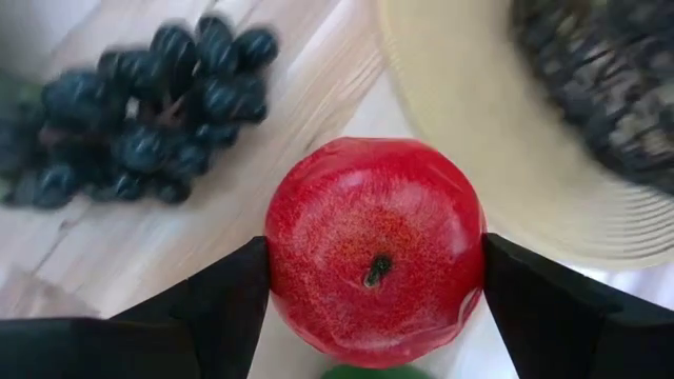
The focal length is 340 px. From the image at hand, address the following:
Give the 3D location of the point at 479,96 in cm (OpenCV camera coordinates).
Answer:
(9.2, -6.4, 22.3)

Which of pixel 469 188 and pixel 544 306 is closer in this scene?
pixel 544 306

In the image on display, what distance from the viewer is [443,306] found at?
3.71 inches

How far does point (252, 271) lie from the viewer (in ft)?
0.285

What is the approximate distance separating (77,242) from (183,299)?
0.424 feet

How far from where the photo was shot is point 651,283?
0.255 m

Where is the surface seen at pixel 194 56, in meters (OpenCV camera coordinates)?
(-0.060, -0.056, 0.139)

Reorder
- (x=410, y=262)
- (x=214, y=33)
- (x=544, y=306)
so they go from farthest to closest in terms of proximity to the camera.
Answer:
(x=214, y=33) → (x=410, y=262) → (x=544, y=306)

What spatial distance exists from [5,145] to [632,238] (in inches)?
13.99

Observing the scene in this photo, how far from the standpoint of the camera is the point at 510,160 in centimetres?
22.6

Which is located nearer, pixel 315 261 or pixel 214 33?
pixel 315 261

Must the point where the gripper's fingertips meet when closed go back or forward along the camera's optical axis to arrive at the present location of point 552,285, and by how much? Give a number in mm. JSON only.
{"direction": "back", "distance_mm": 40}

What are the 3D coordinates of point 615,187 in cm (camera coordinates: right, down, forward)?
(20.6, -0.4, 25.2)

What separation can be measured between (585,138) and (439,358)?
7.08 inches

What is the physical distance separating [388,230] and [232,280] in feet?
0.136

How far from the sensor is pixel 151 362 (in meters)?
0.050

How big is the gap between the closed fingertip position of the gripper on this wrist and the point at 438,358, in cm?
13.2

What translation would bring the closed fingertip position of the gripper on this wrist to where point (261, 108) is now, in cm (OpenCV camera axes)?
(-4.5, -5.7, 4.4)

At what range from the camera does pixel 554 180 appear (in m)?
0.236

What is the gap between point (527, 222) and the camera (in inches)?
8.93

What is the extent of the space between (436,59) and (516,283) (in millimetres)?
173

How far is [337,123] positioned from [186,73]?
85 millimetres

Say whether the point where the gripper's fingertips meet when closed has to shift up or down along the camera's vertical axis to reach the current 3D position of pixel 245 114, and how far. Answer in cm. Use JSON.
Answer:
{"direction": "up", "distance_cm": 5.3}

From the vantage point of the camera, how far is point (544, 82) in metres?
0.227

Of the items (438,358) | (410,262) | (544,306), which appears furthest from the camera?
(438,358)

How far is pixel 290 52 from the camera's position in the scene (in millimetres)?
192

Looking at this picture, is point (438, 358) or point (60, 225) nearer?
point (60, 225)
